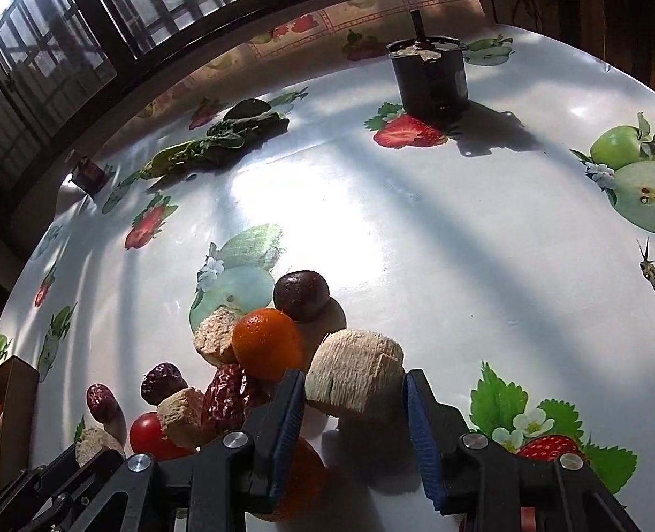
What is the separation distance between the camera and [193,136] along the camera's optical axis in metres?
0.425

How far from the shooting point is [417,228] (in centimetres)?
17.3

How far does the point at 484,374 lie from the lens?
11.5cm

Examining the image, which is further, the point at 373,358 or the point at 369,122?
the point at 369,122

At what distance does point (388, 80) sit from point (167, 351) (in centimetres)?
33.2

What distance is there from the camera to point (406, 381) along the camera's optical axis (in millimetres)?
107

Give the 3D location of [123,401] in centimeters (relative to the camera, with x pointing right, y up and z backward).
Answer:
(-13.7, -8.5, -17.2)

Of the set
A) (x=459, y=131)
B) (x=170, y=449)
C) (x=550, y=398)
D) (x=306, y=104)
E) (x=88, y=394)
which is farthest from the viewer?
(x=306, y=104)

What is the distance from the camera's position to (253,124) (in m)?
0.311

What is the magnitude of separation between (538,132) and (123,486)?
0.288 m

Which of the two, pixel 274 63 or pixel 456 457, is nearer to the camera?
pixel 456 457

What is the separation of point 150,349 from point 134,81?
1254 millimetres

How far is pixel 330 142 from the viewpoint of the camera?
263mm

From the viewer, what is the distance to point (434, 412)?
8.6 centimetres

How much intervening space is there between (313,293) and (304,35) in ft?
1.506

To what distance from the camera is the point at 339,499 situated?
0.341ft

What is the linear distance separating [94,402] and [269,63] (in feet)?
1.642

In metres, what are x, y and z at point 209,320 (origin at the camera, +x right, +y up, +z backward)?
(-0.061, -0.027, -0.159)

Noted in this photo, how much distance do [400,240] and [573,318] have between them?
9.7 centimetres

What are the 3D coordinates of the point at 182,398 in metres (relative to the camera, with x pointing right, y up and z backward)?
(-0.066, -0.057, -0.128)

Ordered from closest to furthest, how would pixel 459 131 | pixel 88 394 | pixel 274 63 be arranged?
1. pixel 88 394
2. pixel 459 131
3. pixel 274 63

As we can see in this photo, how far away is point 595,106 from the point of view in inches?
6.61

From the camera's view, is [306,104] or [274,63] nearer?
[306,104]
